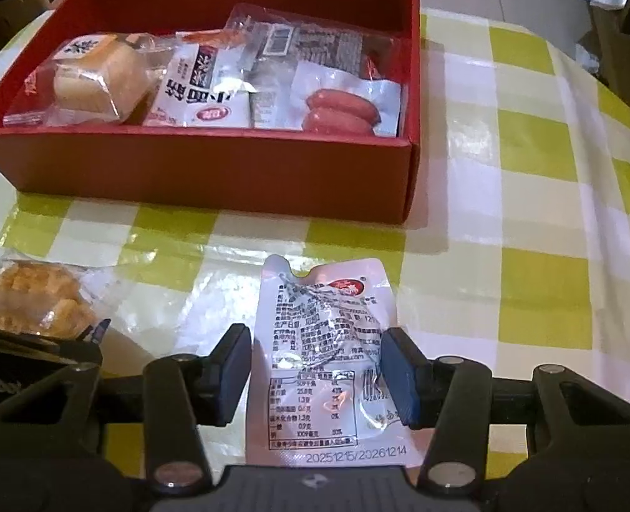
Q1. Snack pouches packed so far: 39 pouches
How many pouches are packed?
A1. 39 pouches

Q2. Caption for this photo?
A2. A gripper holds a printed snack pouch over a checkered tablecloth beside a red box of snacks.

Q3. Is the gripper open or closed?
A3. Closed around a pouch

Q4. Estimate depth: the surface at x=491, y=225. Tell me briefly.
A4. About 254 millimetres from the camera.

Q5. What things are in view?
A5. A red box of packaged snacks, a printed pouch between black gripper fingers, a clear-wrapped snack and a checkered tablecloth.

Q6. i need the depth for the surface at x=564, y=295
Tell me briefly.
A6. Roughly 230 millimetres.

